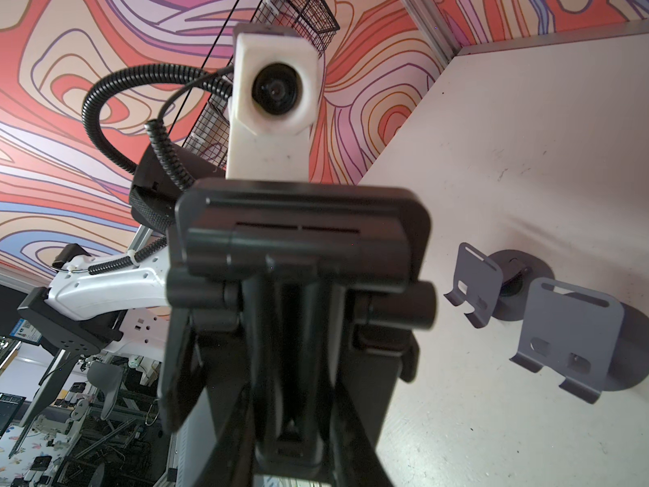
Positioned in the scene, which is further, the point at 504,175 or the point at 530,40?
the point at 530,40

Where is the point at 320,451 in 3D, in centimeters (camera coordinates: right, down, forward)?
(-0.1, 4.6, 6.5)

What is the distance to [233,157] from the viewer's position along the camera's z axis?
0.310 feet

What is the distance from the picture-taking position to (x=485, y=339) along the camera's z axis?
35.8cm

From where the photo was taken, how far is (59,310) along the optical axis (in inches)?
11.31

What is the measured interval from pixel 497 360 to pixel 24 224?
3.069ft

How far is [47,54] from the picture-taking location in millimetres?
457

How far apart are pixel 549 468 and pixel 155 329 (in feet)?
1.603

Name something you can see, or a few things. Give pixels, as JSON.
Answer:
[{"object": "phone stand", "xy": [299, 274]}]

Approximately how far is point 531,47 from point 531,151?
22.6 centimetres

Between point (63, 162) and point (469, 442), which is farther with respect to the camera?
point (63, 162)

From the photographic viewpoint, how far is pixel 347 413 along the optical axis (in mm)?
81

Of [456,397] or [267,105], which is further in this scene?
[456,397]

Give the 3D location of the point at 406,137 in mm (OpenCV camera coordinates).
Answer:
(185, -229, 658)

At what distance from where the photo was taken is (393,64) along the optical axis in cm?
68.6

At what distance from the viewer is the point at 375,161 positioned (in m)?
0.706

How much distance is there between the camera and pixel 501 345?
0.343 m

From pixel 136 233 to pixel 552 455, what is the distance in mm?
747
